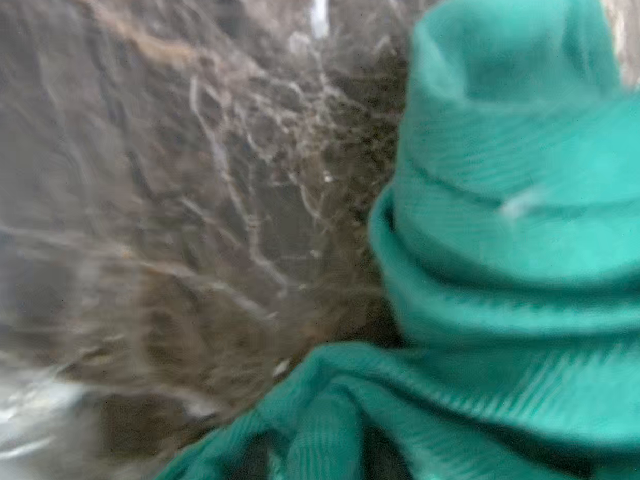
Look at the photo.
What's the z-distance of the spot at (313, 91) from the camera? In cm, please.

It's roughly 9.3 centimeters from the lens.

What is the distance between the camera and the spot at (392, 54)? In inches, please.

4.0 inches.

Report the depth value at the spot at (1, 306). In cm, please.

It's about 7.3 centimeters away.

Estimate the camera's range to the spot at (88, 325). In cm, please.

It's 8.0 centimeters away.

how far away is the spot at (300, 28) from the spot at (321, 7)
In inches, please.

The distance is about 0.3 inches.

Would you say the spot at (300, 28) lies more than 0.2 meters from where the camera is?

no

